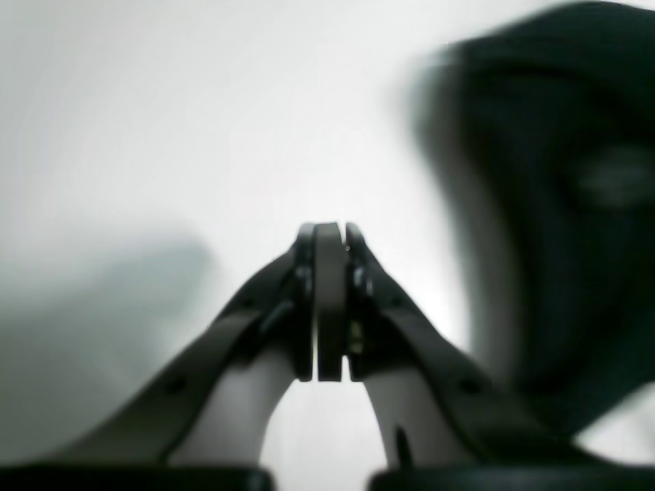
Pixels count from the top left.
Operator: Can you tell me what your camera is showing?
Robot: My camera shows a blurry dark item, which looks like cloth, on a pale surface, with my dark gripper in the foreground.
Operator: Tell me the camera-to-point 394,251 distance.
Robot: It's 17.0 cm away.
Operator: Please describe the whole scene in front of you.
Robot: I'm looking at a plain, whitish surface with a soft grey shadow on the left. A dark, out-of-focus item that looks like fabric lies on the right, with a lighter patch on it. My black and grey gripper fingers reach up from the bottom of the view.
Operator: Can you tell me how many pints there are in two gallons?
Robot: 16 pints
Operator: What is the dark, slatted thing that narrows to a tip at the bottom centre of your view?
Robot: My gripper's fingers
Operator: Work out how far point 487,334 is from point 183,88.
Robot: 18.2 cm
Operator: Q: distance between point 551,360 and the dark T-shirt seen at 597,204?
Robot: I get 8.0 cm.
